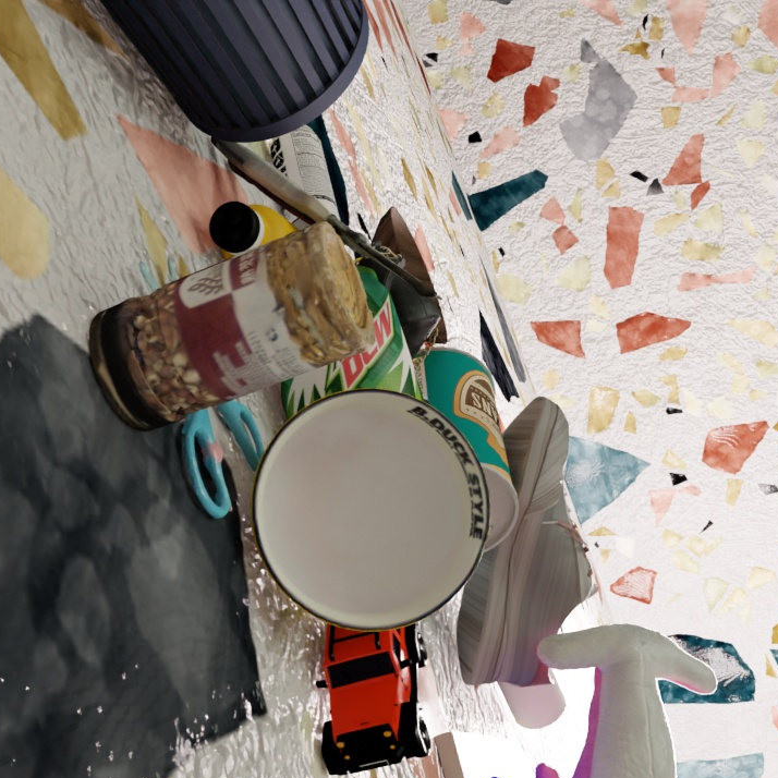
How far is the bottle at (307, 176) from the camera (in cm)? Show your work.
Edge pixels: (308, 126), (330, 213)
True span parallel to the image plane ≈ 7.1 cm
Span in the image = sqrt((330 - 308)^2 + (213 - 126)^2) = 90 px
Focal length ≈ 1000 px
Distance from the camera = focal length * true span / span in the image = 1000 * 7.1 / 90 = 78.9 cm
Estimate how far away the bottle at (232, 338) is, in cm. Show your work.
Edge pixels: (96, 379), (360, 276)
True span parallel to the image plane ≈ 11.7 cm
Span in the image = sqrt((360 - 96)^2 + (379 - 276)^2) = 283 px
Distance from the camera = focal length * true span / span in the image = 1000 * 11.7 / 283 = 41.3 cm
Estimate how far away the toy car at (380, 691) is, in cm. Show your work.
Edge pixels: (372, 631), (372, 769)
True span parallel to the image plane ≈ 7.1 cm
Span in the image = 769 - 631 = 138 px
Distance from the camera = focal length * true span / span in the image = 1000 * 7.1 / 138 = 51.4 cm
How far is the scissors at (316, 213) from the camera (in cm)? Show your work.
Edge pixels: (213, 139), (436, 299)
True span parallel to the image plane ≈ 17.2 cm
Span in the image = sqrt((436 - 213)^2 + (299 - 139)^2) = 274 px
Distance from the camera = focal length * true span / span in the image = 1000 * 17.2 / 274 = 62.8 cm
